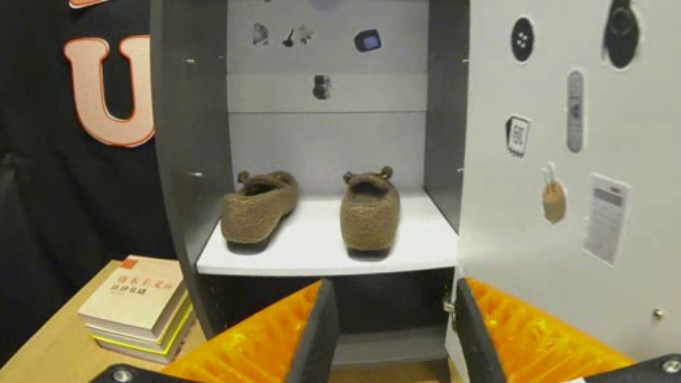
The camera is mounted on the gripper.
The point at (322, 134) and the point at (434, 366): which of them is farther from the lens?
The point at (322, 134).

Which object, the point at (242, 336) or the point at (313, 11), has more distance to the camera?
The point at (313, 11).

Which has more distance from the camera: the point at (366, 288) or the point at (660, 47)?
The point at (366, 288).

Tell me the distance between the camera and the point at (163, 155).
Roughly 439 millimeters.

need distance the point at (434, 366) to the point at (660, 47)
Roughly 606 millimeters.

